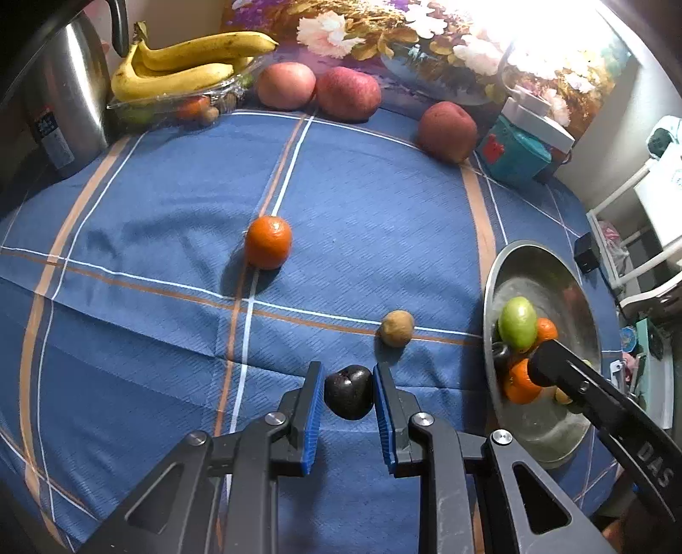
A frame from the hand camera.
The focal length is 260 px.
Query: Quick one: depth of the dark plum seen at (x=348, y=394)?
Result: Somewhere near 0.118 m.
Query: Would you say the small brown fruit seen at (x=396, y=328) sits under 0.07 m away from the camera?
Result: nope
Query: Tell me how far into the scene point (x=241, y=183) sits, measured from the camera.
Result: I'd estimate 0.201 m.
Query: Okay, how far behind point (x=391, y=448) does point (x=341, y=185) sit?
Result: Around 0.153 m, I think.
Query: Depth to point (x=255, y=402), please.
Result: Roughly 0.149 m.
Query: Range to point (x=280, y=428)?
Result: It's about 0.075 m away.
